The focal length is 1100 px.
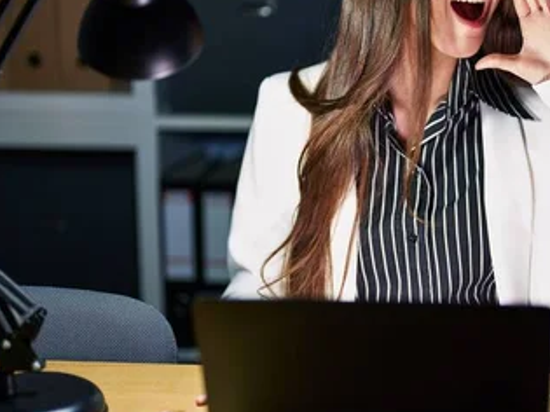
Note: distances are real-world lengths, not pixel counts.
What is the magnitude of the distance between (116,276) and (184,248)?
181 mm

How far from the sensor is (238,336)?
0.97 meters

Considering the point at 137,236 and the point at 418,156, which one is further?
the point at 137,236

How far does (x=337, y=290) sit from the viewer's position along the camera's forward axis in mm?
1686

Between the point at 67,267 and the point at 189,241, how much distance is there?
11.7 inches

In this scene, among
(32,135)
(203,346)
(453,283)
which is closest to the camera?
(203,346)

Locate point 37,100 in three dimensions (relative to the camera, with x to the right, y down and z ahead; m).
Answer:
(-0.53, -0.24, 2.51)

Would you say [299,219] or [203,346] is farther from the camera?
[299,219]

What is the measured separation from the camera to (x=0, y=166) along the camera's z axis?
8.49 feet

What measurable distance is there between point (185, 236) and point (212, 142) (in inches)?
15.1

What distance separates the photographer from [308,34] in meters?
2.42

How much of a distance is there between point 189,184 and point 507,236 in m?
1.03

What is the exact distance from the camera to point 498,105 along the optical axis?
5.67 feet

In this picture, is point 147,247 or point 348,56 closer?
point 348,56

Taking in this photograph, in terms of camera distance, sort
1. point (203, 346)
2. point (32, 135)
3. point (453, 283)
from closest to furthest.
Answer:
point (203, 346), point (453, 283), point (32, 135)

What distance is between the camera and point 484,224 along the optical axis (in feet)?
5.51

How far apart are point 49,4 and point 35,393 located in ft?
4.61

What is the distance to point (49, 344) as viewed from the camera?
1512mm

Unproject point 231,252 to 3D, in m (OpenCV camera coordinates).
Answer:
(-0.07, 0.07, 1.76)

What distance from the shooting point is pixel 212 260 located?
2536 millimetres

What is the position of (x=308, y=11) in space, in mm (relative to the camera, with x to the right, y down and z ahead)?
(72, -427, 2402)

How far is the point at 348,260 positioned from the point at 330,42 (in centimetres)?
47

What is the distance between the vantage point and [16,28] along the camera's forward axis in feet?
3.83
